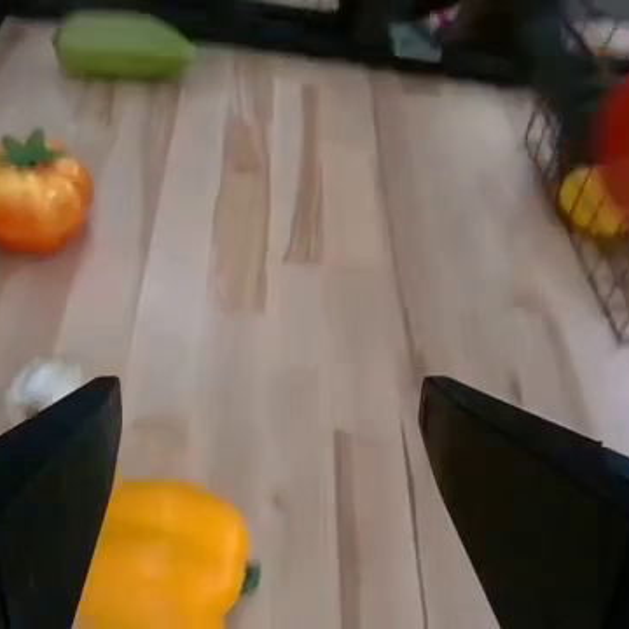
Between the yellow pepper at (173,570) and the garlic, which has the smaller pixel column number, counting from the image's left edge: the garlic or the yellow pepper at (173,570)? The garlic
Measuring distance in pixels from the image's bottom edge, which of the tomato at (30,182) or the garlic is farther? The tomato
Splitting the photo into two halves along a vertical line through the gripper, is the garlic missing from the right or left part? Right
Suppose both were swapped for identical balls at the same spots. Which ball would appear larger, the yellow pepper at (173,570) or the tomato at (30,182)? The yellow pepper
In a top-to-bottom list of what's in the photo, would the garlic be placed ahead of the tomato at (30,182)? No
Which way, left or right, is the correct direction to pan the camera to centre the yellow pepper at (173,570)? Left
